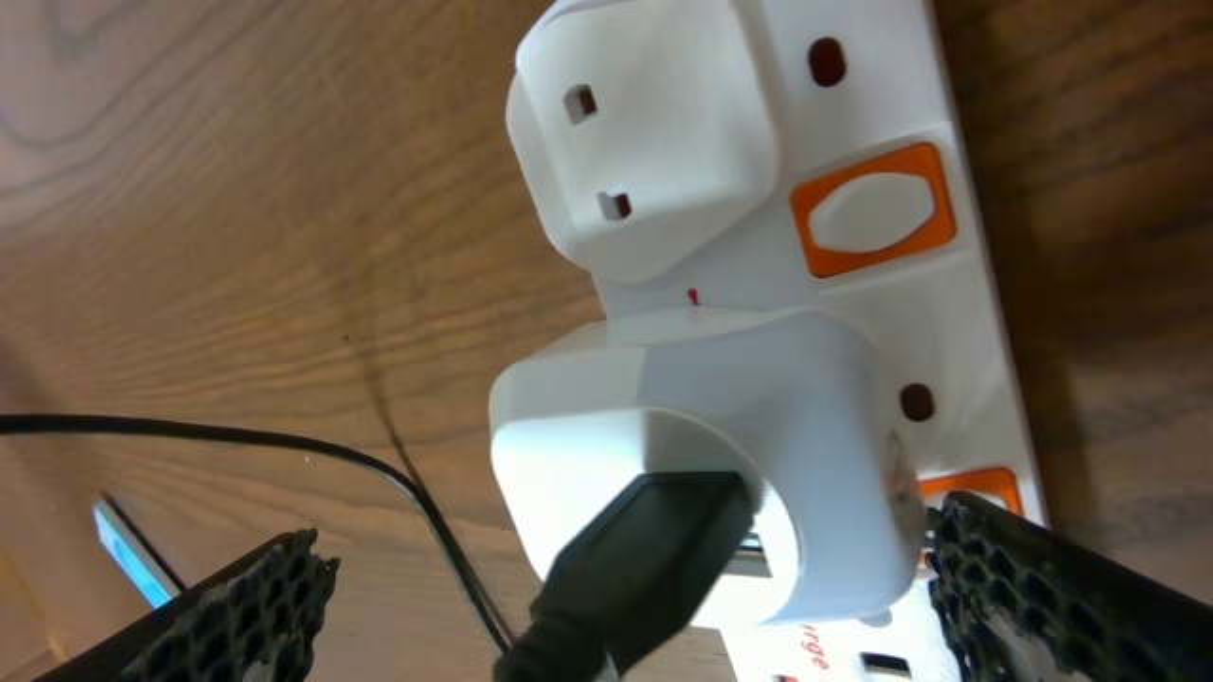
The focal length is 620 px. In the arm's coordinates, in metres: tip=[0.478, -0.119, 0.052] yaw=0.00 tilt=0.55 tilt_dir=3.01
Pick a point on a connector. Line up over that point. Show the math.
Connector: pixel (637, 569)
Where the gripper would land: (739, 406)
Gap right in the picture ~ 0.017 m (as if seen from straight overhead; perspective puts the point's pixel left of the landing spot)
Gap up in the picture ~ 0.020 m (as if seen from straight overhead; perspective puts the point's pixel below the landing spot)
Picture right, in the arm's axes = (cos(yaw), sin(yaw)) = (cos(0.00), sin(0.00)) = (1.000, 0.000)
Picture up, in the arm's axes = (-sin(yaw), cos(yaw)) = (0.000, 1.000)
Move = gap right * picture right + gap up * picture up = 0.017 * (1.000, 0.000) + 0.020 * (0.000, 1.000) = (0.017, 0.020) m
Goal = tip + move = (0.478, -0.119) + (0.017, 0.020) = (0.495, -0.099) m
Distance to move = sqrt(0.017**2 + 0.020**2) = 0.026 m
Lined up already (within 0.02 m)? 0.026 >= 0.02, so no
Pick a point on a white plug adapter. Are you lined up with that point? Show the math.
White plug adapter: pixel (641, 129)
Where the gripper would land: (739, 406)
Gap right in the picture ~ -0.010 m
Gap up in the picture ~ 0.062 m
Picture right, in the arm's axes = (cos(yaw), sin(yaw)) = (cos(0.00), sin(0.00)) = (1.000, 0.000)
Picture up, in the arm's axes = (-sin(yaw), cos(yaw)) = (0.000, 1.000)
Move = gap right * picture right + gap up * picture up = -0.010 * (1.000, 0.000) + 0.062 * (0.000, 1.000) = (-0.010, 0.062) m
Goal = tip + move = (0.478, -0.119) + (-0.010, 0.062) = (0.468, -0.057) m
Distance to move = sqrt((-0.010)**2 + 0.062**2) = 0.063 m
Lined up (within 0.02 m)? 0.063 >= 0.02, so no
